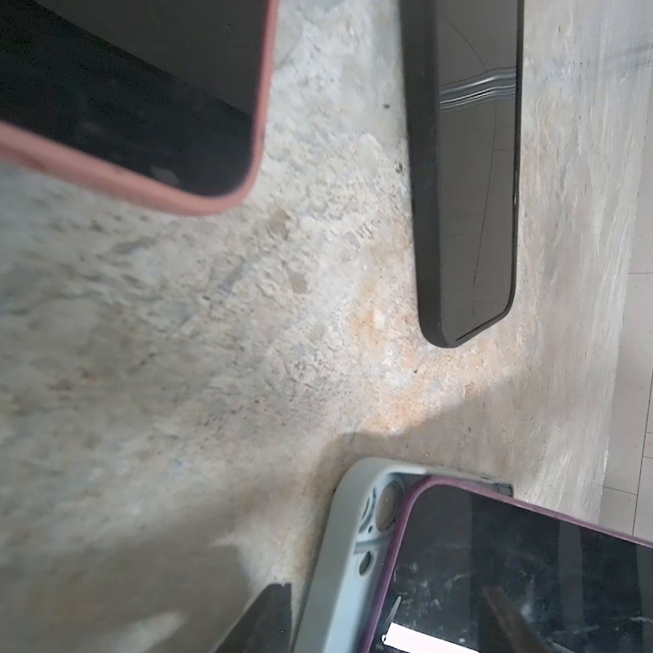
### how far is the phone case at column 340, row 551 off the gripper centerline, left or right?
Maybe 12 mm left.

